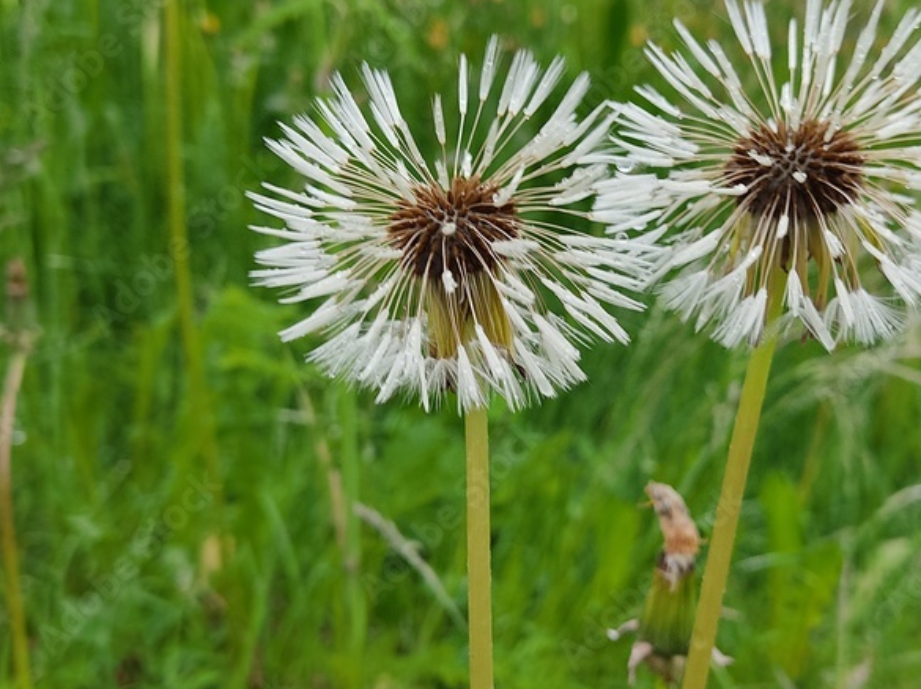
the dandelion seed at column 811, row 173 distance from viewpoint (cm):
19
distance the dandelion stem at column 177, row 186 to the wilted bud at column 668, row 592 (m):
0.14
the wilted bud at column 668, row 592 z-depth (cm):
21
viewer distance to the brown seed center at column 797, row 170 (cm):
19
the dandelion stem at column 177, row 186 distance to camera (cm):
30
